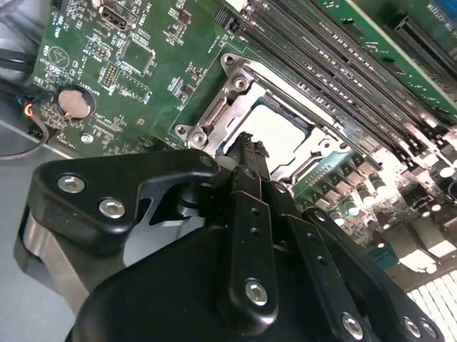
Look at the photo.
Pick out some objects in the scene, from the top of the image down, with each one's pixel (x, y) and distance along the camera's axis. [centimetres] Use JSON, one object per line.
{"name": "black RAM slot", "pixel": [416, 42], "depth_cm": 14.3}
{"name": "black RAM slot", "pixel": [309, 56], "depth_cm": 15.7}
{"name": "green motherboard", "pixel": [148, 68], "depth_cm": 16.9}

